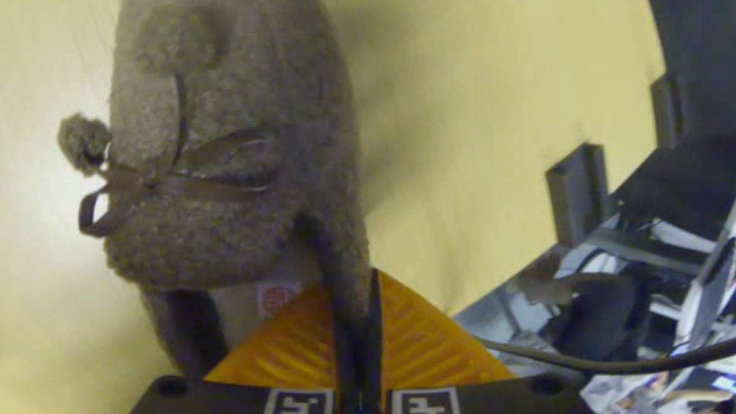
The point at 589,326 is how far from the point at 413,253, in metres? roughly 0.642 metres
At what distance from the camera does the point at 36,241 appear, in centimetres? roughly 16.0 centimetres
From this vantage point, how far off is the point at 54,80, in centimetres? roughly 14.1 centimetres
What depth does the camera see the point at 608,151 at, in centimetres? roughly 29.5 centimetres
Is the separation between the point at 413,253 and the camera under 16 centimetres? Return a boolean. false
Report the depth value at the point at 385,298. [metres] roughly 0.131 metres
